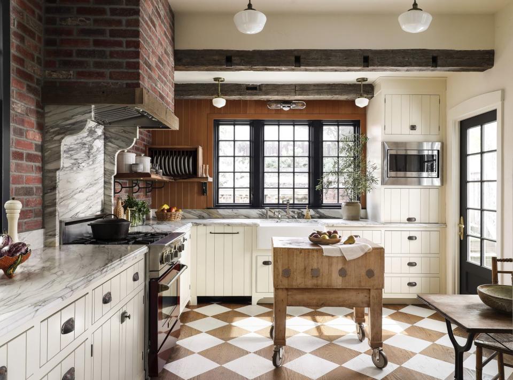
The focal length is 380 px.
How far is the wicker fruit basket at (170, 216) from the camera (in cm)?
472.9
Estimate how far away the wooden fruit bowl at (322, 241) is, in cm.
300.6
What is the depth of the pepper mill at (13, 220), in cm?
195.7
